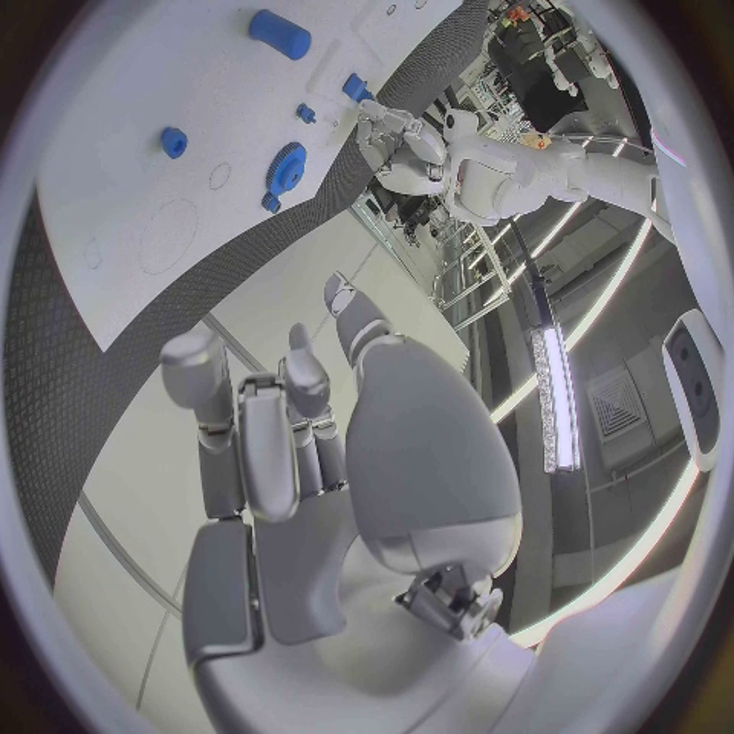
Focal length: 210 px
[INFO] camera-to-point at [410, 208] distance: 1672 millimetres
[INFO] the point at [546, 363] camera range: 515 millimetres
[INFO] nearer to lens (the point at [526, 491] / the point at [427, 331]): the point at [427, 331]
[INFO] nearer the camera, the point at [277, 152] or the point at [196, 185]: the point at [196, 185]
